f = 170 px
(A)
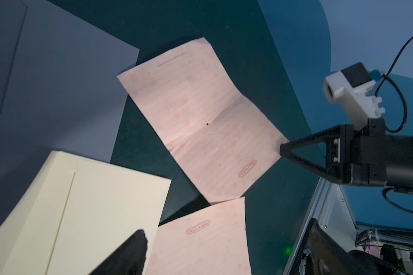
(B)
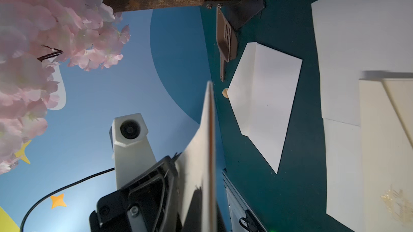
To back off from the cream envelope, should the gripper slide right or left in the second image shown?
left
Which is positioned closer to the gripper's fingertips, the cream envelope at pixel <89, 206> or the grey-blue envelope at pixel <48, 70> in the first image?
cream envelope
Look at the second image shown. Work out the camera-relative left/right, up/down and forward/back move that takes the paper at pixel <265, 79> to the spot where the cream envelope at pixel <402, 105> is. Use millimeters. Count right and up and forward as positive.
(+48, -43, -173)
